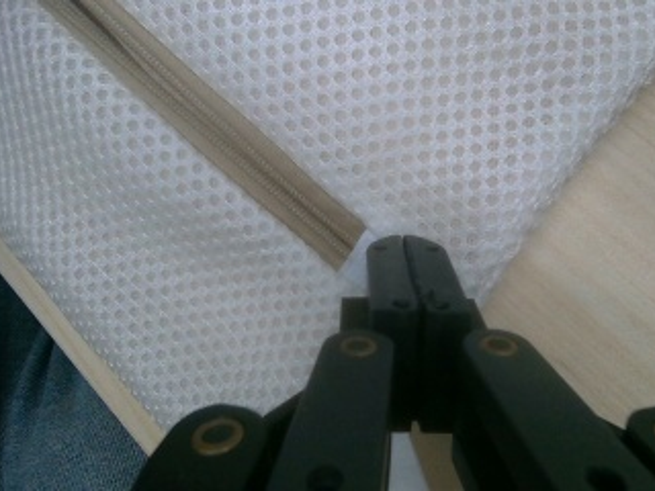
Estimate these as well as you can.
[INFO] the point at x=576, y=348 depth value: 100 mm
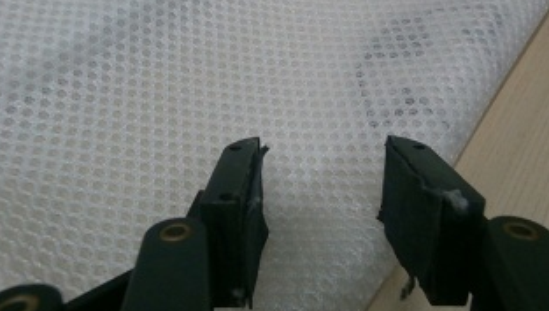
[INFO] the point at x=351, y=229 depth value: 126 mm
